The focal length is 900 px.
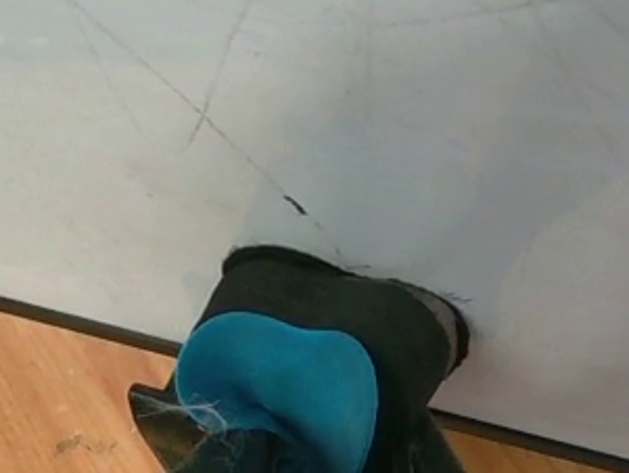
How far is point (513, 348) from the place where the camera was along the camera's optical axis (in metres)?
0.134

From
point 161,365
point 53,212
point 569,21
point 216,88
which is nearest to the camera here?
point 569,21

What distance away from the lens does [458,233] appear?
0.373ft

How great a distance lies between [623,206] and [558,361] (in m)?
0.041

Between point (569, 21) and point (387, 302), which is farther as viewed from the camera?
point (387, 302)

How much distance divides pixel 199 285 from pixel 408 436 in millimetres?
47

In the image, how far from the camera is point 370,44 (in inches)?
3.63

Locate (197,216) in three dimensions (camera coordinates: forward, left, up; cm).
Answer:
(13.2, 1.7, 0.3)

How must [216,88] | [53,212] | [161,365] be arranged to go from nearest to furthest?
[216,88] < [53,212] < [161,365]

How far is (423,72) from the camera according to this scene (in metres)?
0.093

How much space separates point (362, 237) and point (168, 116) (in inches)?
1.18

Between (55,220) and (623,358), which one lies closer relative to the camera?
(623,358)

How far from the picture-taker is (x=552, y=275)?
0.115 metres

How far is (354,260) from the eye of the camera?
128mm

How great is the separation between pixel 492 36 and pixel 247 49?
27 millimetres

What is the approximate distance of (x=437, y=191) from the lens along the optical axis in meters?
0.108

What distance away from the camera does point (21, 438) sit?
20.9cm

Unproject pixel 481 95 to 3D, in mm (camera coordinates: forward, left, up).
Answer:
(93, -17, 14)

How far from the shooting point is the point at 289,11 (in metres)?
0.093

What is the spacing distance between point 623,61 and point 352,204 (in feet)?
0.141

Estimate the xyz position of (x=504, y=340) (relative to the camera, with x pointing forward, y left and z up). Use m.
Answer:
(0.133, -0.029, -0.016)

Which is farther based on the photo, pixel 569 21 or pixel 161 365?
pixel 161 365

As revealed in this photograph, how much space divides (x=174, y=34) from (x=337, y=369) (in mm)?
45
